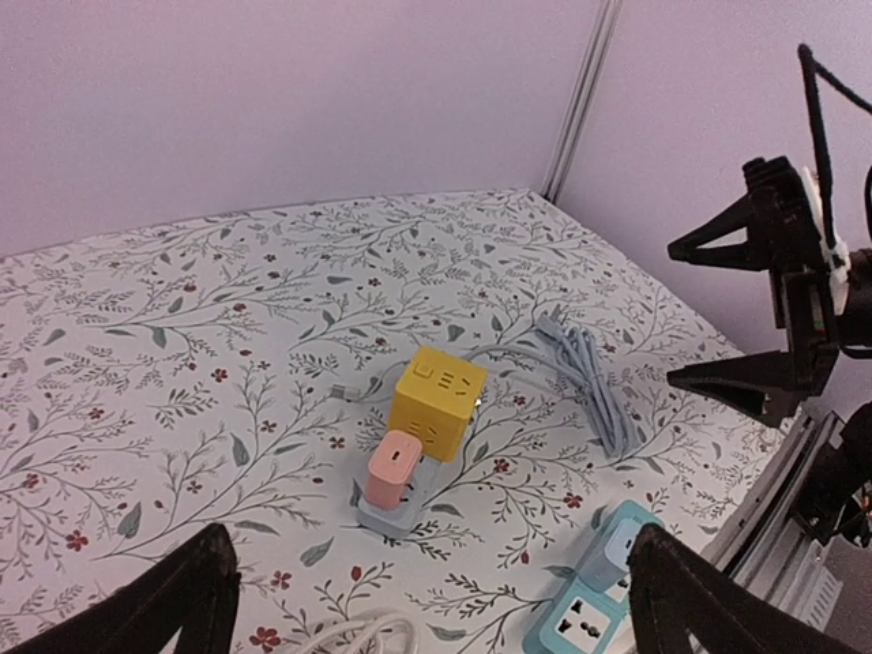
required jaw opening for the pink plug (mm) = 30
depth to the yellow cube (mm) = 336
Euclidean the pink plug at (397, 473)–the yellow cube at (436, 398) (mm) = 65
